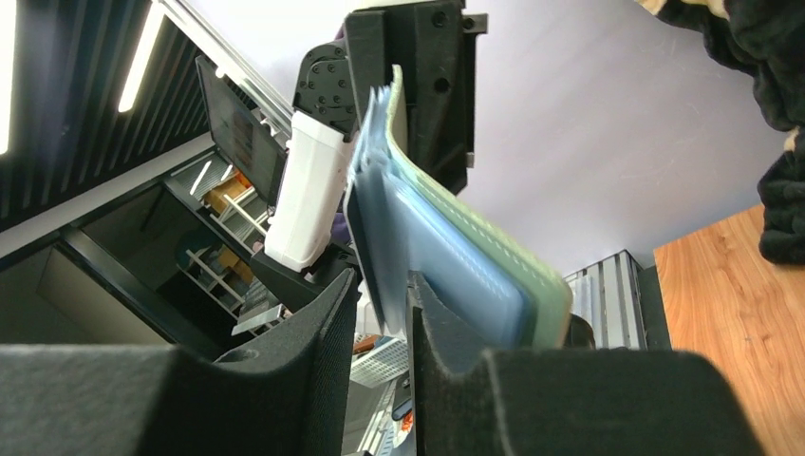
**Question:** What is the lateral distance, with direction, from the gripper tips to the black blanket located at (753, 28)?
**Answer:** right: 33.0 centimeters

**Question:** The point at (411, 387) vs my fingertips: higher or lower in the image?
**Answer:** lower

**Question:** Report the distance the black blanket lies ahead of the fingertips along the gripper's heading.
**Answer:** 29.7 centimeters

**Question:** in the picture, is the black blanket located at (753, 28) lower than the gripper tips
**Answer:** no

